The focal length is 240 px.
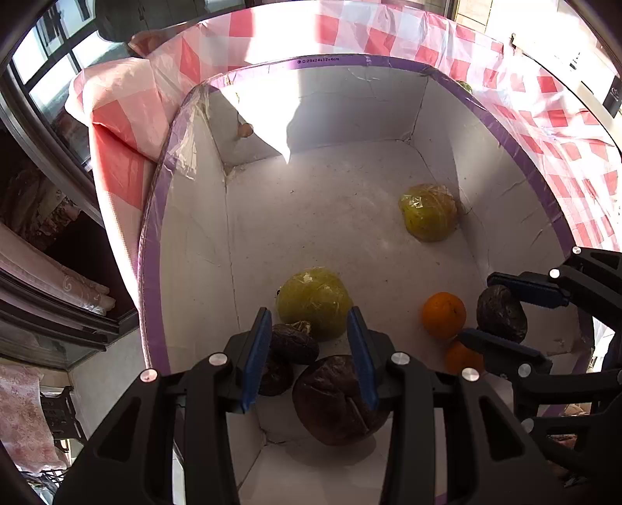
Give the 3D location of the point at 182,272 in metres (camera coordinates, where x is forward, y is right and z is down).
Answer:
(0.130, -0.077, 0.010)

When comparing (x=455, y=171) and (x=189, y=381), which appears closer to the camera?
(x=189, y=381)

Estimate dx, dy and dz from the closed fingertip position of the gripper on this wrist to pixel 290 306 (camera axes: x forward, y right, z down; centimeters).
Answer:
(4.8, -1.4, 0.3)

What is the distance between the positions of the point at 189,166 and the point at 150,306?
11.1 centimetres

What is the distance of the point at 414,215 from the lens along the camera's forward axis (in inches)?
8.19

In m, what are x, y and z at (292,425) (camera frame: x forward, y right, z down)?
(0.163, -0.015, 0.141)

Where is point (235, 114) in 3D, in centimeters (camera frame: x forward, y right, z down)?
(20.0, -7.4, -14.2)

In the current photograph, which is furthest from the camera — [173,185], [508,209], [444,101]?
[444,101]

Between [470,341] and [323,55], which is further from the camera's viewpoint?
[323,55]

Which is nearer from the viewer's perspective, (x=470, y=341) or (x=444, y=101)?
(x=470, y=341)

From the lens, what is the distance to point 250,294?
0.208 m

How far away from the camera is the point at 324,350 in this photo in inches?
7.37

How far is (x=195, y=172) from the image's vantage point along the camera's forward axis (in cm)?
16.5

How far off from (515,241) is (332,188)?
0.191 m

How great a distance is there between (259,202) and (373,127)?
0.533 ft

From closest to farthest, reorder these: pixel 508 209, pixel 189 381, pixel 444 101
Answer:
1. pixel 189 381
2. pixel 508 209
3. pixel 444 101

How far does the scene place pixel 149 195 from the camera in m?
0.109

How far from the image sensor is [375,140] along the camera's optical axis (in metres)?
0.270

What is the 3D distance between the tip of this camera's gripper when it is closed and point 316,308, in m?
0.043

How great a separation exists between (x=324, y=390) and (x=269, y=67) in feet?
0.856

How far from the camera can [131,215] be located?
0.096 meters

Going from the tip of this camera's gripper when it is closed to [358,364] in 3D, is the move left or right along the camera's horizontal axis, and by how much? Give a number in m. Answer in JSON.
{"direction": "right", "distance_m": 0.020}

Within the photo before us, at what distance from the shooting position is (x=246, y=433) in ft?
0.437

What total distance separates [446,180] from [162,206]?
0.886 ft

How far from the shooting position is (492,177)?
0.530 feet

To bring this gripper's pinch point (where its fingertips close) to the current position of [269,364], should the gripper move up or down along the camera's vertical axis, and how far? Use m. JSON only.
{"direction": "down", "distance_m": 0.044}

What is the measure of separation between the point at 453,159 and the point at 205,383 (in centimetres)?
27.6
